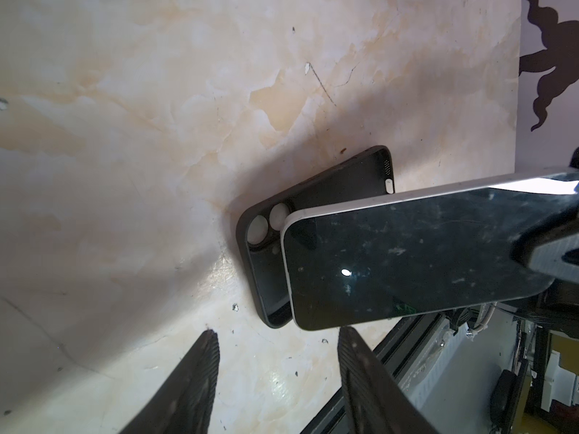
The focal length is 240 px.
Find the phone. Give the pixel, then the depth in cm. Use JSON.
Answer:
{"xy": [414, 259], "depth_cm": 12.8}

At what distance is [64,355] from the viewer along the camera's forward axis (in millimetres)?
94

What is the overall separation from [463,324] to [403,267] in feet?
1.136

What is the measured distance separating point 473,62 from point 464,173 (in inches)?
5.26

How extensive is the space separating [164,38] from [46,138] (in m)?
0.060

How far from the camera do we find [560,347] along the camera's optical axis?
100.8cm

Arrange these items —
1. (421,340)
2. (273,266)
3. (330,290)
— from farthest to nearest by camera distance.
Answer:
(421,340), (273,266), (330,290)

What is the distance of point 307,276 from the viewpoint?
125 millimetres

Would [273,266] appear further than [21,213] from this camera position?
Yes

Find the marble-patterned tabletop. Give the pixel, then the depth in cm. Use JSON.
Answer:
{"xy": [94, 180], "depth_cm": 9.2}

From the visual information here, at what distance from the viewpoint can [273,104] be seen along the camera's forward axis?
140 millimetres

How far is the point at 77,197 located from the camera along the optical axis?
0.294 ft

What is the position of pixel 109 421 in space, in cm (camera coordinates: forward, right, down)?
(10.7, -8.0, 8.5)

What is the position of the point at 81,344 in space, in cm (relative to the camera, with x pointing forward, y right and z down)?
(9.7, -8.5, 4.9)

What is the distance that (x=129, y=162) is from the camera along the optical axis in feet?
0.324

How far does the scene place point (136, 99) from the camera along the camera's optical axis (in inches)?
3.83

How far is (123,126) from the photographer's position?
9.6 cm

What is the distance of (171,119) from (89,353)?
10.0 centimetres

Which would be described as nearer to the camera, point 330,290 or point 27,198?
point 27,198
